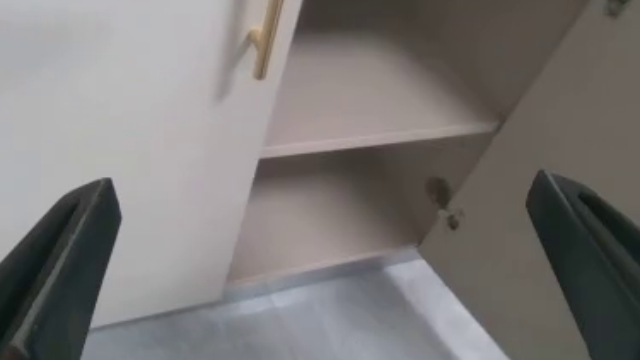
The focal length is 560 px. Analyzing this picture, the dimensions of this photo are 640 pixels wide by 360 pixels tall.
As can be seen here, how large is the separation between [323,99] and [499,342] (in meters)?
0.48

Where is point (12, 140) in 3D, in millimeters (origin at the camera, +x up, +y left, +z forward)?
(34, 262, 460)

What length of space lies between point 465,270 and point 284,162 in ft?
1.21

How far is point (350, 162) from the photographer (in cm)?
107.3

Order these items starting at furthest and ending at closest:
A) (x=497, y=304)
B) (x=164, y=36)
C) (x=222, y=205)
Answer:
(x=497, y=304) → (x=222, y=205) → (x=164, y=36)

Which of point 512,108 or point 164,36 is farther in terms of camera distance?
point 512,108

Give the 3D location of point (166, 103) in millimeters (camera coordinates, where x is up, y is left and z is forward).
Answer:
(69, 139, 500)

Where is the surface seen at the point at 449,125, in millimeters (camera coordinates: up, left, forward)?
(74, -177, 779)

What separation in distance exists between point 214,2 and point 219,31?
0.03m

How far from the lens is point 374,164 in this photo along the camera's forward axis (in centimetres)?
108.1

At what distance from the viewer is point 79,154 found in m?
0.50

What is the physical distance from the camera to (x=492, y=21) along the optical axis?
805 millimetres

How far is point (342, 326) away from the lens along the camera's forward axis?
989 mm

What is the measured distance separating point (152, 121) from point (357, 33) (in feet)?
1.52

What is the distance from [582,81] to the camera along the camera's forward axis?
2.272 feet

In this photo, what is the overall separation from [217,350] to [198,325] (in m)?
0.06

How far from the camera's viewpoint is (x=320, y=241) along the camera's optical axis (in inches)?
36.83

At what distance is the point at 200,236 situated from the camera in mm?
690

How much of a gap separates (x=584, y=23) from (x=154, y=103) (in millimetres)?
508

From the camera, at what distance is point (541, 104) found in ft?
2.44

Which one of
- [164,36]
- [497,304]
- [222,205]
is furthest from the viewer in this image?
[497,304]

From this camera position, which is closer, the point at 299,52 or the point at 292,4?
the point at 292,4

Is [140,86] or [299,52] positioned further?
[299,52]
